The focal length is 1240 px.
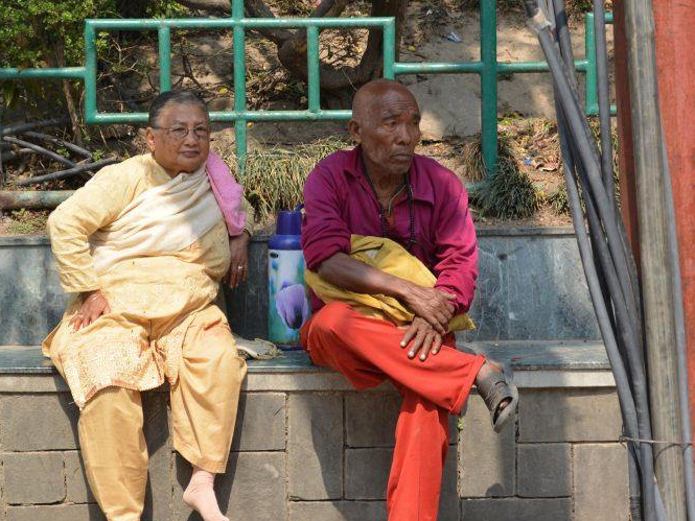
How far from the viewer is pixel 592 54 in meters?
5.85

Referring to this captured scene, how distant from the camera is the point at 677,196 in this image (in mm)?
2420

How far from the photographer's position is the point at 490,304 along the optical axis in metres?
5.53

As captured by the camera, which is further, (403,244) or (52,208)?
(52,208)

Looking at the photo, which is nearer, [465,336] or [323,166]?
[323,166]

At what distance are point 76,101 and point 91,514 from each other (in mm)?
2645

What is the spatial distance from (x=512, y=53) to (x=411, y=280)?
3806mm

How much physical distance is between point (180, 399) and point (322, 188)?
3.11ft

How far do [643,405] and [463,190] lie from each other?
2.45 m

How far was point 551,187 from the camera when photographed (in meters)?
6.24

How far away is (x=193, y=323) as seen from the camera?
470cm

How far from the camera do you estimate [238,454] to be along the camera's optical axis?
183 inches

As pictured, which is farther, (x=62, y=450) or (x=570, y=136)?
(x=62, y=450)

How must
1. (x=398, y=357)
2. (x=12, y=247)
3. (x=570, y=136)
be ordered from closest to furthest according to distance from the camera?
(x=570, y=136), (x=398, y=357), (x=12, y=247)

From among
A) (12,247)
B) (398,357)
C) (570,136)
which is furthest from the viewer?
(12,247)

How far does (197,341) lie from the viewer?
460cm

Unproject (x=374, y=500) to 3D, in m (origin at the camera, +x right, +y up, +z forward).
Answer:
(0.10, -0.91, 4.69)

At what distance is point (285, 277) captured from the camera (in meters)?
5.19

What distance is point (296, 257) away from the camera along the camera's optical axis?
5.16m

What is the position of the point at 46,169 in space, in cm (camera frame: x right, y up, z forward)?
(-154, 47, 635)

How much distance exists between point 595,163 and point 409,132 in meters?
2.27

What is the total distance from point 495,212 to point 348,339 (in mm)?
1742

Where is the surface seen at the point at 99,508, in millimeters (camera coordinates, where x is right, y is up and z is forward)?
(-932, -936, 4642)
